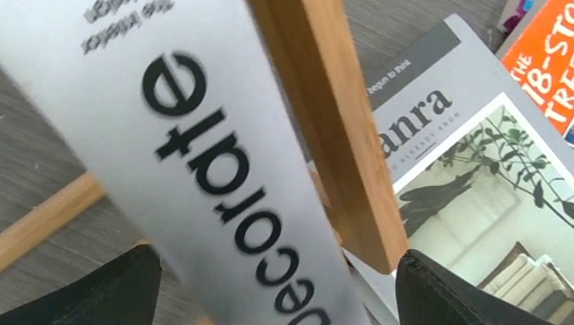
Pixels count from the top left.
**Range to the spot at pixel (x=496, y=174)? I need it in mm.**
304mm

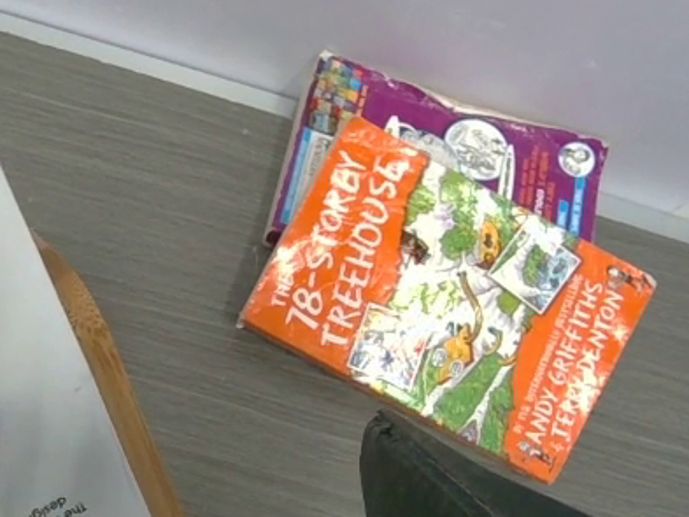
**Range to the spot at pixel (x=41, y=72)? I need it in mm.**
474mm

